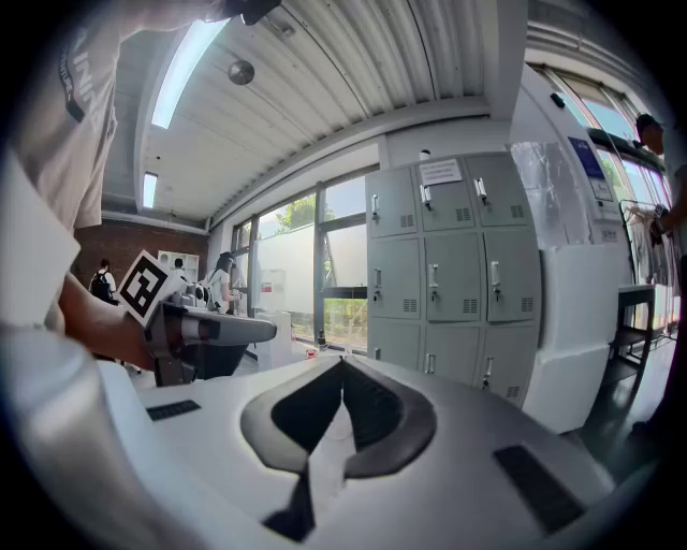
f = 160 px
What's the depth to pixel (230,221), in meters?
Answer:
3.10 m
How far does the camera sit from the lockers at pixel (452,269), in meters?
Answer:
0.69 m
Give me the range from the camera to pixel (337,360). Use meters.
Answer:
0.10 m
Does pixel (207,241) appear deeper in the image than pixel (407,302)?
Answer:
yep
How far is the lockers at pixel (452,269) away from pixel (330,233), in meters?
Answer:
1.58 m
dist pixel (259,140) to pixel (337,161), in meters?
Answer:
1.06 m
How far into the scene is pixel (337,161), counting from the camera, in meters?
Answer:
1.68 m
